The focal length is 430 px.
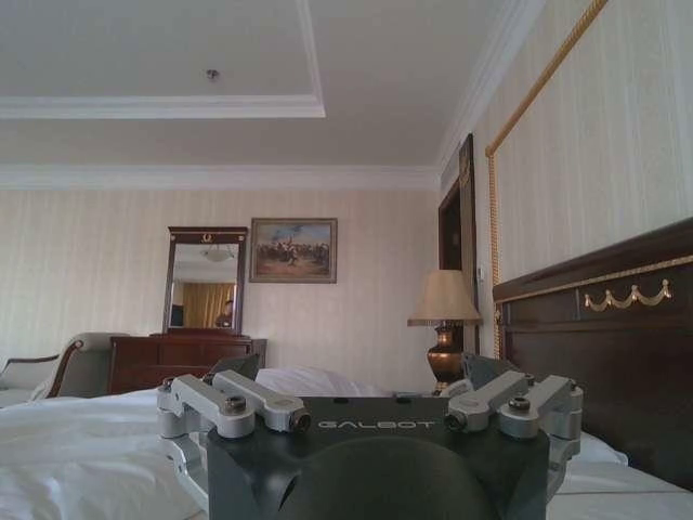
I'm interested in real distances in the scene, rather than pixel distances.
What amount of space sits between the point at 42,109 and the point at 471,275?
10.560ft

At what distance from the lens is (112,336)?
3304mm

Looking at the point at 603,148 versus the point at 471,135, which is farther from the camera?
the point at 471,135

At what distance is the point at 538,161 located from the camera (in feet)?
5.473

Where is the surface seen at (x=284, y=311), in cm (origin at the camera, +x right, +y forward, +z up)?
(-49.8, 370.6, -42.4)

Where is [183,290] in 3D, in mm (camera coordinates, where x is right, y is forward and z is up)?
(-1397, 3749, -248)

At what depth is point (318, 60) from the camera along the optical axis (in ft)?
7.863

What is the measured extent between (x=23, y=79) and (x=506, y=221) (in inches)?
124.50

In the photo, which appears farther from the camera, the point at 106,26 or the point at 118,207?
the point at 118,207

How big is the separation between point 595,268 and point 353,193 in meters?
2.841

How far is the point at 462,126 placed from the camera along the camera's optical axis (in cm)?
286.0

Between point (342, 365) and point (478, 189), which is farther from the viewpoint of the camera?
point (342, 365)

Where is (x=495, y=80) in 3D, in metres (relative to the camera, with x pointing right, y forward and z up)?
(0.816, 2.235, 0.966)

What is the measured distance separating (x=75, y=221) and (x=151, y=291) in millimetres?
1018

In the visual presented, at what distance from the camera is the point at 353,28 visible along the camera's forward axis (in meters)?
2.151

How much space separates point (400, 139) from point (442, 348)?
1740 millimetres

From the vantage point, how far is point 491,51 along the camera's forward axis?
221.9cm

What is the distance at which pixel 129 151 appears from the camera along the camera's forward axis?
3.592 m

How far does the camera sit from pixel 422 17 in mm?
2071

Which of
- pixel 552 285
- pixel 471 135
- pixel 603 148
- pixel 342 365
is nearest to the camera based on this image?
pixel 603 148

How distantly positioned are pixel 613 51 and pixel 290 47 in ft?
5.811

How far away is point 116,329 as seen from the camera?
3.744 meters

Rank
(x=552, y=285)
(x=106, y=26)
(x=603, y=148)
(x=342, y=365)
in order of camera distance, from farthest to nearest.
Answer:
(x=342, y=365) > (x=106, y=26) > (x=552, y=285) > (x=603, y=148)
